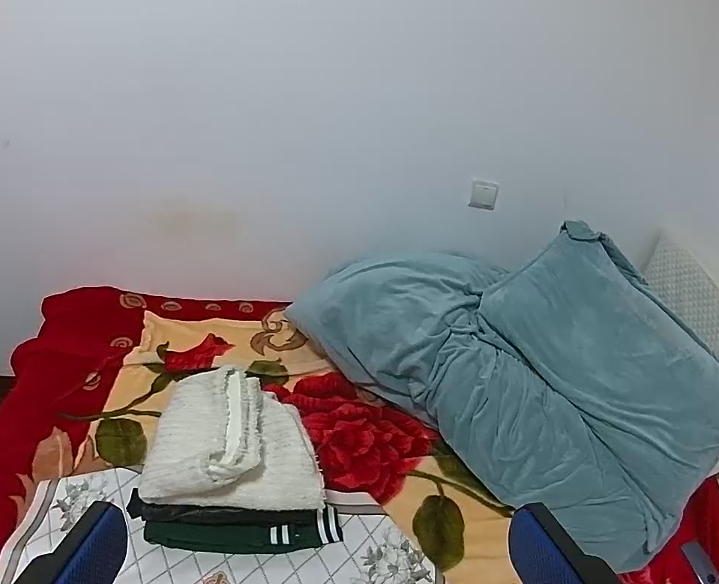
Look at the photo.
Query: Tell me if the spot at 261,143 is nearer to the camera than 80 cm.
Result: No
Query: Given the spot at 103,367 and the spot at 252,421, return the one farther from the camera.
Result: The spot at 103,367 is further.
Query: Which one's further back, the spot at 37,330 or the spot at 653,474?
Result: the spot at 37,330
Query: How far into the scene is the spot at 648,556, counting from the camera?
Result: It's roughly 75.8 cm from the lens.
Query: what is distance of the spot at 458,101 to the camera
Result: 118.2 cm from the camera.
